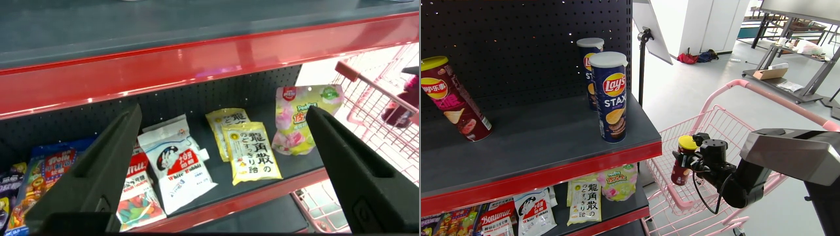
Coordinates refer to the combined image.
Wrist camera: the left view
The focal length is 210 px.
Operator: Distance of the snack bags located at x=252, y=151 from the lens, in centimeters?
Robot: roughly 57.8 centimeters
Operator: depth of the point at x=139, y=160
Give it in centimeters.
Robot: roughly 53.2 centimeters
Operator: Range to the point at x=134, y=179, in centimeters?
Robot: roughly 50.0 centimeters
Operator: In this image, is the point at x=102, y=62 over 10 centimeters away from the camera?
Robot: yes
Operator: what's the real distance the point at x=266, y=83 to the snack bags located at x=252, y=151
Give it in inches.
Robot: roughly 9.7 inches
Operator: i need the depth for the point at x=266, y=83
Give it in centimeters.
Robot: roughly 69.6 centimeters
